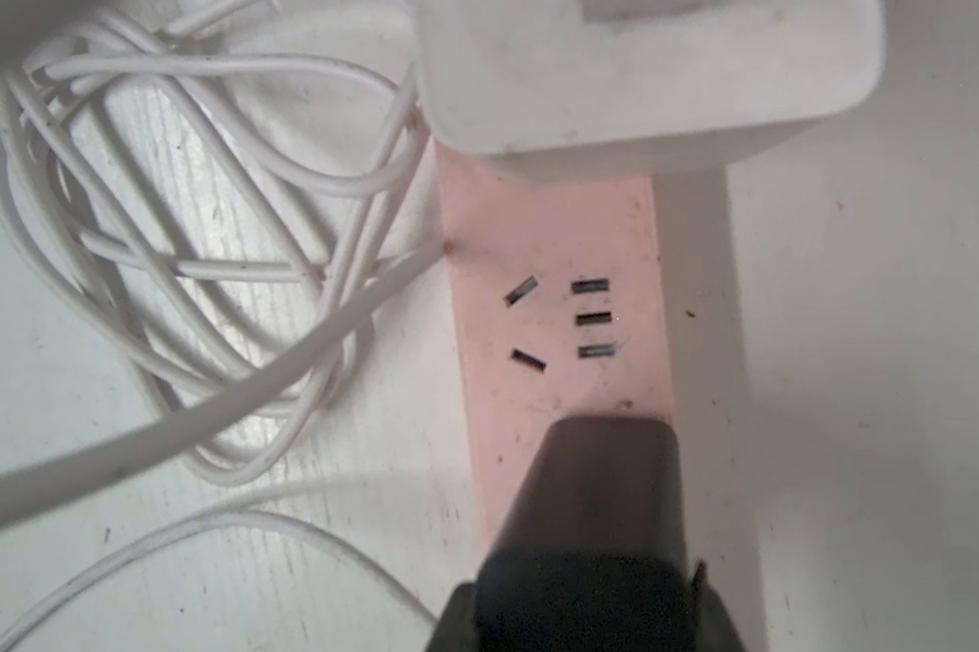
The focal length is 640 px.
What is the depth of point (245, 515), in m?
0.162
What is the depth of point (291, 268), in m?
0.158
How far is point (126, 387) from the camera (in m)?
0.164
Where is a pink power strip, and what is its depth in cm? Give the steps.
Pixel: (552, 249)
Edge pixels: (458, 342), (664, 318)
Size in the image = √((664 - 458)² + (342 - 318)²) = 207 px
Real size ≈ 4.2 cm
Distance = focal length · real size / size in the image = 640 · 4.2 / 207 = 13.0 cm
